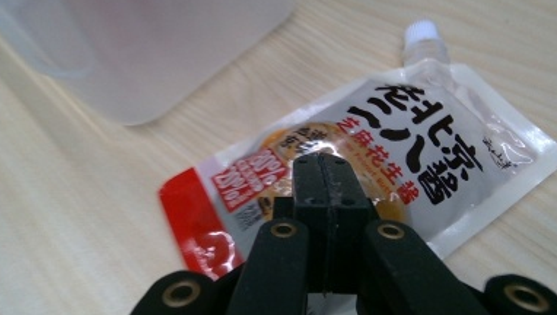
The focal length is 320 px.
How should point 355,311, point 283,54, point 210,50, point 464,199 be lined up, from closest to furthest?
point 355,311
point 464,199
point 210,50
point 283,54

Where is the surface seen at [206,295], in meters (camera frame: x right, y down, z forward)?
(-0.012, 0.024, 0.055)

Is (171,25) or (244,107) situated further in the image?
(244,107)

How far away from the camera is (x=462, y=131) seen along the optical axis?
0.141 metres

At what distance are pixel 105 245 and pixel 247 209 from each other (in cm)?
6.7

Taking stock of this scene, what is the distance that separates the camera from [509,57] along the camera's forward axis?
0.566ft

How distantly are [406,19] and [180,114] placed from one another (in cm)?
14.6

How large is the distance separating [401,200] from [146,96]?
0.120m

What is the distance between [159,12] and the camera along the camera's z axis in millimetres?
121

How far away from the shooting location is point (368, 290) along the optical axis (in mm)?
69

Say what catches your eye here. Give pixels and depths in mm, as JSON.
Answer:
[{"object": "spout pouch", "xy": [430, 148], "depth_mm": 134}]

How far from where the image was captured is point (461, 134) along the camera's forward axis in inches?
5.54

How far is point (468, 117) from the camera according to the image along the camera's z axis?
0.145 m

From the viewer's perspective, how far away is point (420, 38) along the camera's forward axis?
0.162 m

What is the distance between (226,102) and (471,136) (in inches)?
4.77

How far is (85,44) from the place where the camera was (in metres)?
0.110

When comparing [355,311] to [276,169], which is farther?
[276,169]

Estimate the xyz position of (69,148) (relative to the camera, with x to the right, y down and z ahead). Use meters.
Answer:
(-0.107, -0.005, 0.164)
